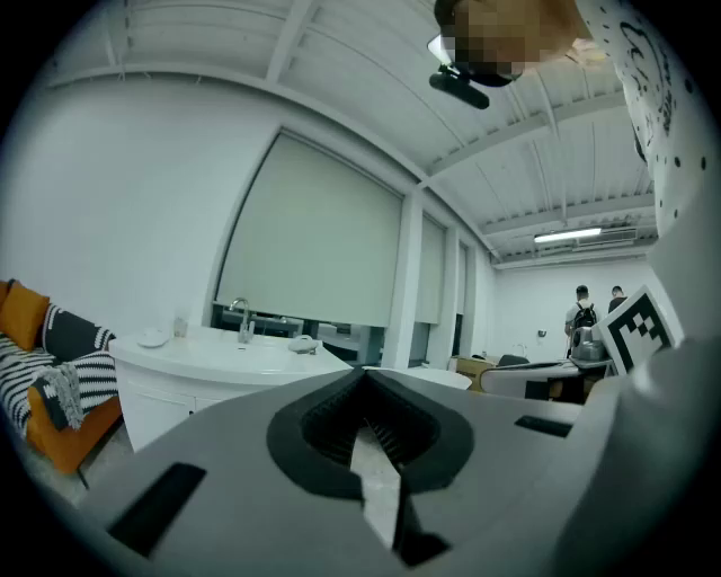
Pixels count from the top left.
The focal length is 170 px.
the white sink counter located at 224,356 depth value ... 61 cm
point 471,256 distance to camera ... 266 cm
point 292,291 camera range ... 119 cm
estimated depth of point 507,246 ... 276 cm
how much farther point 429,256 is than point 254,295 ... 107 cm
viewer distance to point 462,339 ... 250 cm
